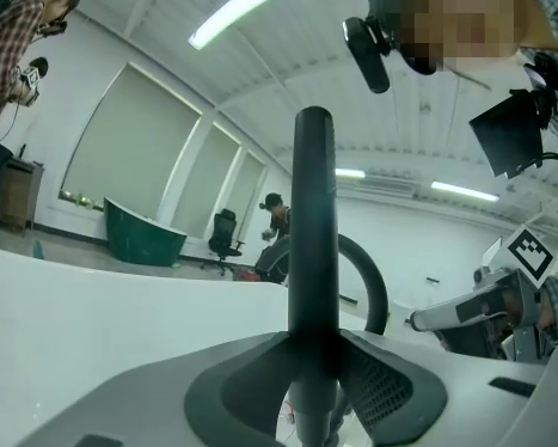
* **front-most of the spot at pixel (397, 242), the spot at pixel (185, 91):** The spot at pixel (185, 91).
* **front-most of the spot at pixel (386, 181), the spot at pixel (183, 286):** The spot at pixel (183, 286).
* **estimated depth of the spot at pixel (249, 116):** 334 cm.
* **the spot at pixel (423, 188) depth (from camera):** 317 cm.
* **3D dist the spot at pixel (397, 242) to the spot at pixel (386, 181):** 143 cm.
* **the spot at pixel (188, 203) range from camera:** 327 cm.
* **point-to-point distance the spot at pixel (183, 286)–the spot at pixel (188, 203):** 295 cm.
